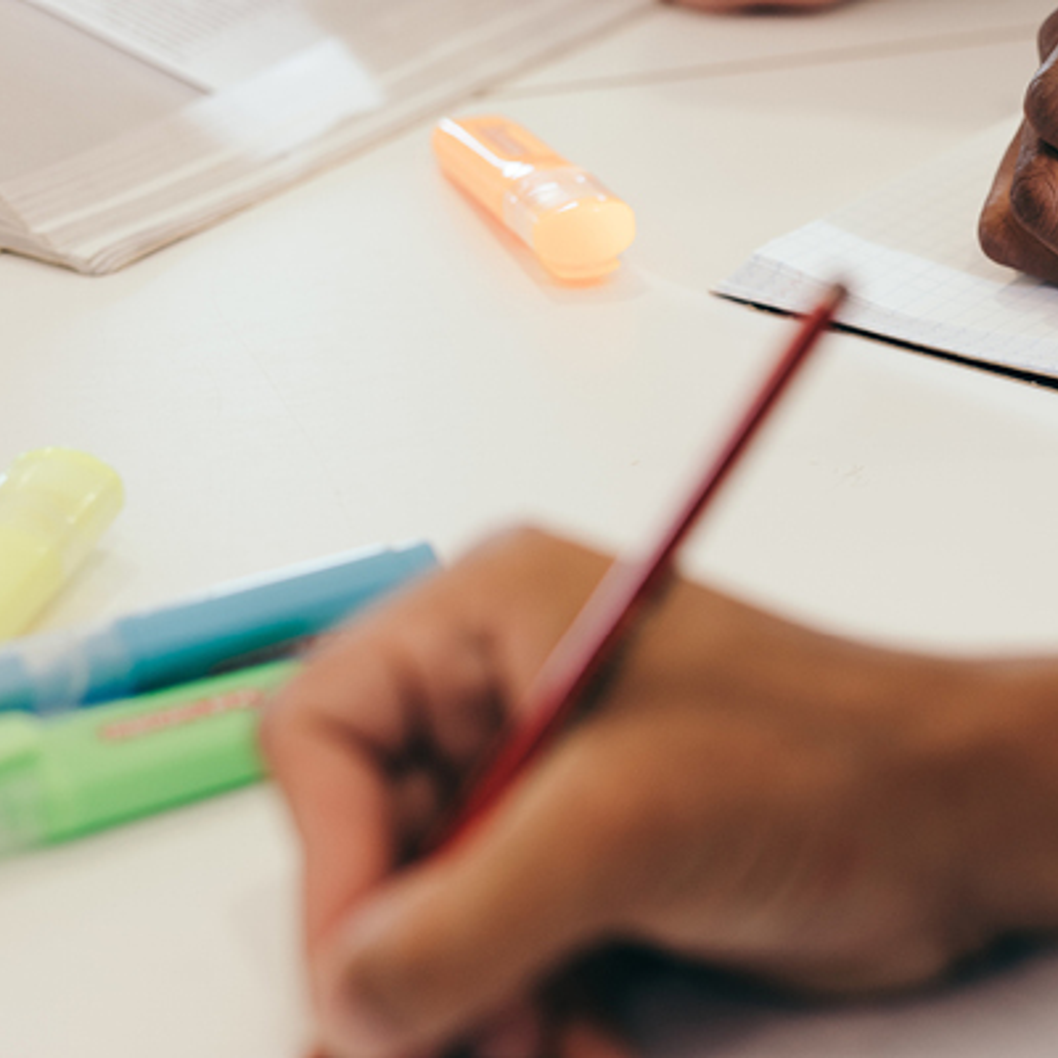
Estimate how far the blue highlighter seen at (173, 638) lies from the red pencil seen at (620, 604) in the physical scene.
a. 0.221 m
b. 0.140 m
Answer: b
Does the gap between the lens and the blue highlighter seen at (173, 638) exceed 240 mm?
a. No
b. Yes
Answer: b
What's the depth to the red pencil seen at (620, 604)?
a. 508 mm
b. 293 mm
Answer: b
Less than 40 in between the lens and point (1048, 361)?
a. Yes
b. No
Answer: a
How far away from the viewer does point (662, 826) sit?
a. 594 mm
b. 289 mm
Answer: b
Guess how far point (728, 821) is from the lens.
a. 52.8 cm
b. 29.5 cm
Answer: b
